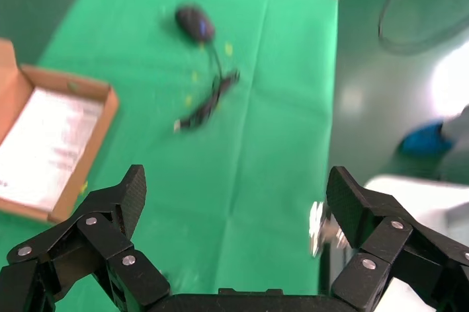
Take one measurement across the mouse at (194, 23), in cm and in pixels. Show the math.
Actual span ≈ 5.7 cm
Opposite edges: (186, 33), (205, 13)
Apparent span = sqrt((205 - 186)^2 + (33 - 13)^2) = 28 px
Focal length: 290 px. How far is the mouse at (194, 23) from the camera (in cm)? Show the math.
Depth = focal length * actual span / apparent span = 290 * 5.7 / 28 = 59.0 cm
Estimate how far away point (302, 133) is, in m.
0.509
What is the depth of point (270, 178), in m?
0.475
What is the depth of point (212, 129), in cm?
50.7
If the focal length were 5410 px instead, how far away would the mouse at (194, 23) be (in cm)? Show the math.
Depth = focal length * actual span / apparent span = 5410 * 5.7 / 28 = 1101.3 cm
